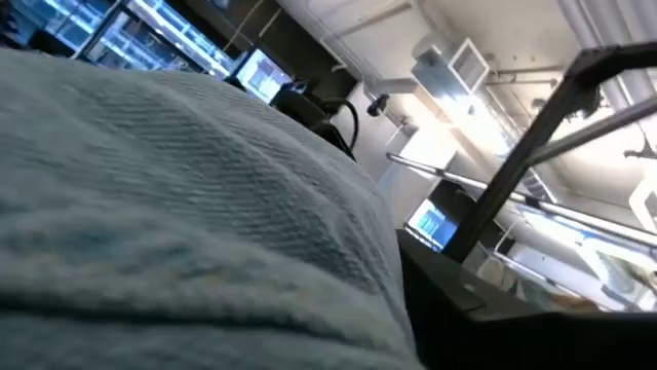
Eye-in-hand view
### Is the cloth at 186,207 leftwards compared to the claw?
Yes

